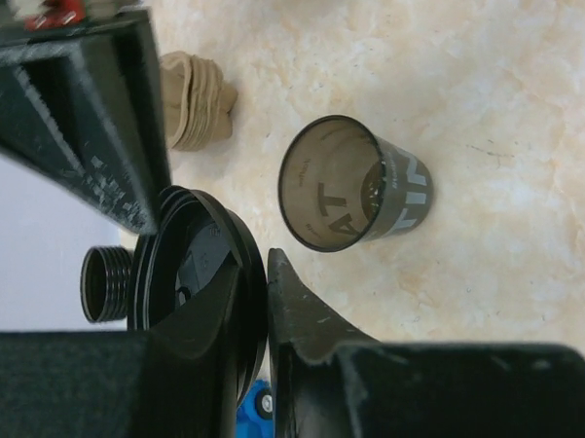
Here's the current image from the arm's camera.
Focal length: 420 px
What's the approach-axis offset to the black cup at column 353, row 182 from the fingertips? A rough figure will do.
16 centimeters

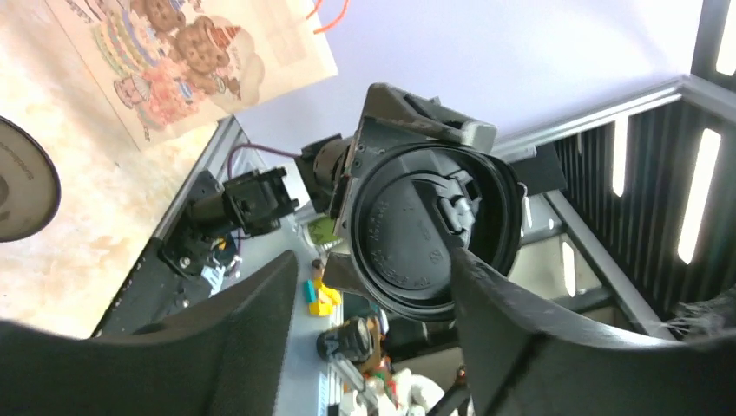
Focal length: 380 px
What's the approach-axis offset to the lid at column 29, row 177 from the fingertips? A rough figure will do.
10 centimeters

